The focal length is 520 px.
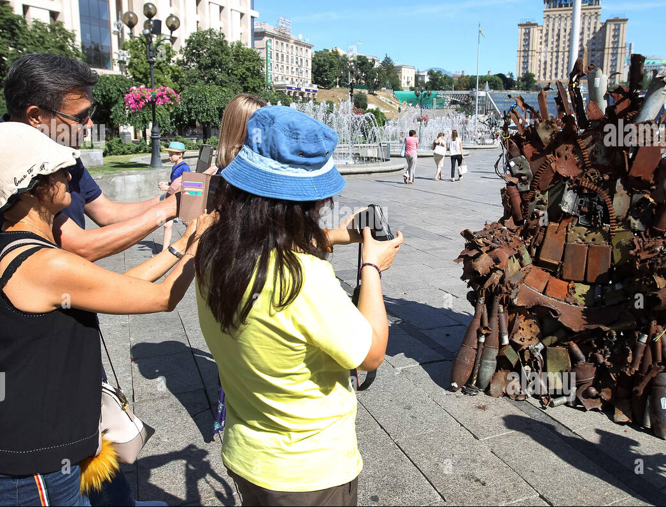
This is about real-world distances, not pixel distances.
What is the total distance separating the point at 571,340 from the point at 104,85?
1539 inches

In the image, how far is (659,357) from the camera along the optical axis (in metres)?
3.16

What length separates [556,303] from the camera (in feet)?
11.6

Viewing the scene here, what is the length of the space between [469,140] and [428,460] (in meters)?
40.8

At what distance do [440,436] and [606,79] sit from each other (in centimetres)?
278

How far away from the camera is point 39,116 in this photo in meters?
2.07

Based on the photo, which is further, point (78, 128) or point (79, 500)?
point (78, 128)

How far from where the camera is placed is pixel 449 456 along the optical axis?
2.97m

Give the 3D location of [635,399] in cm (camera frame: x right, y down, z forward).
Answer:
(194, 93, 325)

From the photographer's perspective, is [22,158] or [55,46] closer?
[22,158]

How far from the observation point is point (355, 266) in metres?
6.75

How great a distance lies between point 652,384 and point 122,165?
1498 cm

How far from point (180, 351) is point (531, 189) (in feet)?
10.1

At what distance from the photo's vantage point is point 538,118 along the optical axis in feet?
12.2

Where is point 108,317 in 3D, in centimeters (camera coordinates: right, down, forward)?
(-226, 64, 532)

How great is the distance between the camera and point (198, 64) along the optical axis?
2014 inches

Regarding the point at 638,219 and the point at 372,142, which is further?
the point at 372,142

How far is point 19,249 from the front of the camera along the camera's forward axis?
152cm

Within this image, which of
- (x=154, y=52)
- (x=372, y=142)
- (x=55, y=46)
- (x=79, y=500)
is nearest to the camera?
(x=79, y=500)

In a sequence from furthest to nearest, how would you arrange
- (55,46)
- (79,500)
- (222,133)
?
(55,46), (222,133), (79,500)

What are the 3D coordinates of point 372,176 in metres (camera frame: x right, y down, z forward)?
(1.32, -2.59, 17.33)

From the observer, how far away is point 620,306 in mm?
3473

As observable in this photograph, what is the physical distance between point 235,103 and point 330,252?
1.83m
